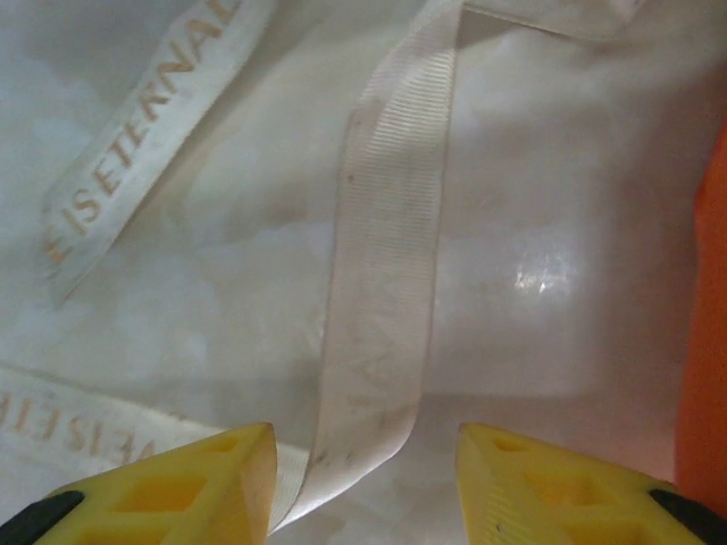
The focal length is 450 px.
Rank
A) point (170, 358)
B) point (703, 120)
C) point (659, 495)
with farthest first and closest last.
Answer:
point (170, 358) > point (703, 120) > point (659, 495)

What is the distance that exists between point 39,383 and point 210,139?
88 mm

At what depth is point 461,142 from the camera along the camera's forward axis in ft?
0.341

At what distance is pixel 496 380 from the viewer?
0.105 metres

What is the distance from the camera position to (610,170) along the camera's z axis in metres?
0.098

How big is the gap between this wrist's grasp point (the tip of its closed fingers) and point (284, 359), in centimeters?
3.3

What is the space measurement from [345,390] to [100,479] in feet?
0.186

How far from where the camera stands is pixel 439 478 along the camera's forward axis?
10.8 cm

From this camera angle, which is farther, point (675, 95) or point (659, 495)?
point (675, 95)

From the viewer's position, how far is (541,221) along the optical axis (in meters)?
0.101

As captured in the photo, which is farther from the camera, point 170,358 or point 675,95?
point 170,358

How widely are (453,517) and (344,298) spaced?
59 mm

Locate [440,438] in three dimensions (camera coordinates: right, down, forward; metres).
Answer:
(0.018, 0.039, 0.107)

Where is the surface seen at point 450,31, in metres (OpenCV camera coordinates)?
(0.020, -0.058, 0.104)

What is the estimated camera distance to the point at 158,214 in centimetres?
12.0

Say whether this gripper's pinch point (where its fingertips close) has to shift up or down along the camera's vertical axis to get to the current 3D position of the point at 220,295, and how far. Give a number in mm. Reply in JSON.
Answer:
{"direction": "up", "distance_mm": 30}

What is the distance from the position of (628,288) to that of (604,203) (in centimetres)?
2.0

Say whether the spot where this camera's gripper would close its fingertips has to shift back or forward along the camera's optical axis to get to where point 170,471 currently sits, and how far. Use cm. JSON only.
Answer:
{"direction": "back", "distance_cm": 2.3}

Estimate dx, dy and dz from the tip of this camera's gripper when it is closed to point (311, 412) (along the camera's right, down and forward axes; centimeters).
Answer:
(-1.4, -0.1, 2.0)

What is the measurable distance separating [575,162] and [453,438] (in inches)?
2.75

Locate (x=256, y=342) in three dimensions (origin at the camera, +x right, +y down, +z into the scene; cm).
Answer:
(-2.8, 1.7, 11.6)

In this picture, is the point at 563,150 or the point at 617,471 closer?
the point at 617,471

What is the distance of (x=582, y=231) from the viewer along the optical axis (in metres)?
0.100

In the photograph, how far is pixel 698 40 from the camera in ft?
0.308

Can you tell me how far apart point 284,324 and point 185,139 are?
2.18 inches

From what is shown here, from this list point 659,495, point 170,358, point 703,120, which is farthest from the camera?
point 170,358

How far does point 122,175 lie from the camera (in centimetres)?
12.1
